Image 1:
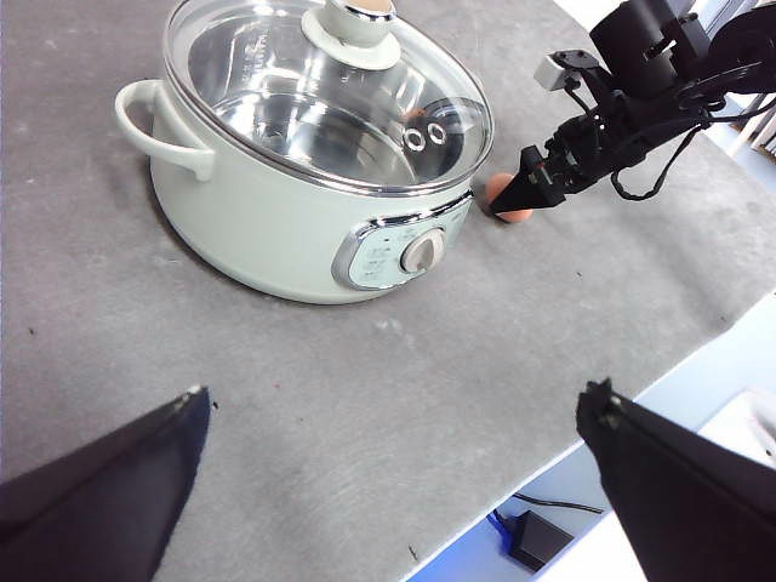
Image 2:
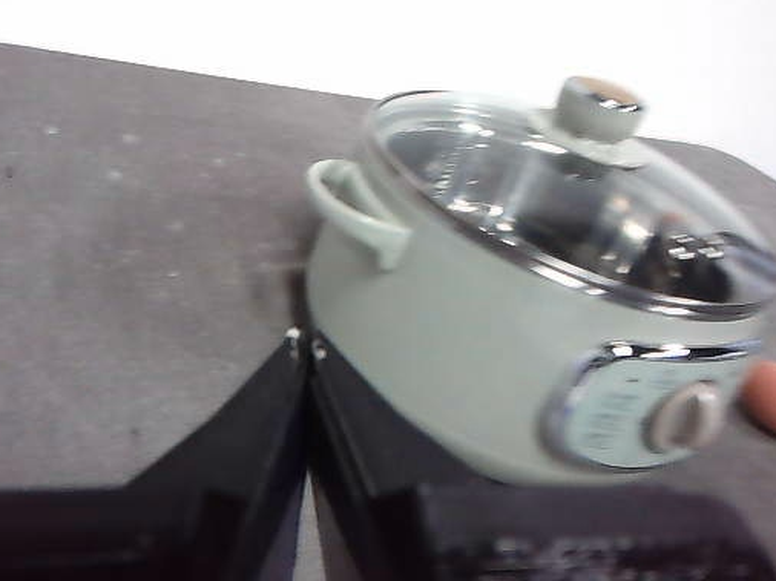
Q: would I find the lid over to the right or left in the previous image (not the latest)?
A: left
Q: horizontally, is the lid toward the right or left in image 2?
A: right
